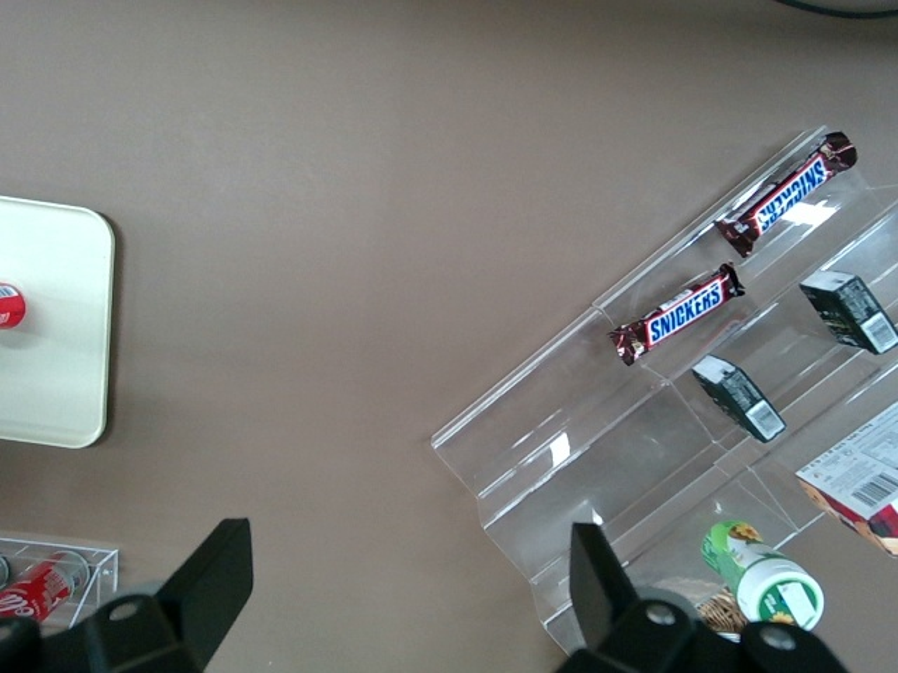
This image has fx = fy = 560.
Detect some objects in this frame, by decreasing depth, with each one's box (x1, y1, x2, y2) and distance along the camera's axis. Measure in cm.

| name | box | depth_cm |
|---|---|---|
| clear plastic display rack | [432, 128, 898, 652] | 61.5 |
| chocolate candy bar | [609, 264, 744, 365] | 52.7 |
| small black box | [692, 355, 786, 443] | 46.3 |

